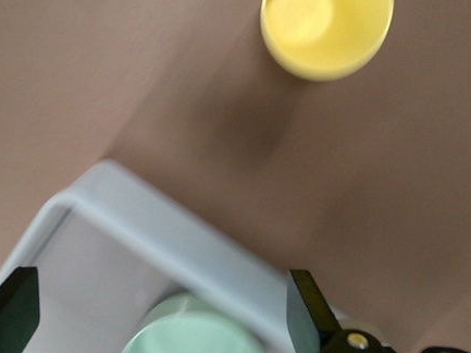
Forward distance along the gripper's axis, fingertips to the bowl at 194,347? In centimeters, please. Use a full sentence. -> Moving straight along its axis, the tool tip reaches the level of the bowl at 194,347 after 22.0 cm.
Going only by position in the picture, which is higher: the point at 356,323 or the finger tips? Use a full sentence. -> The finger tips are higher in the picture.
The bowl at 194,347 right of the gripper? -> yes
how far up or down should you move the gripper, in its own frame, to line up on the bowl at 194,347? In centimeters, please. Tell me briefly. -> Shift 17.7 cm down.
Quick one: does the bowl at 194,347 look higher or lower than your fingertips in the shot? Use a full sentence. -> The bowl at 194,347 is lower in the shot.
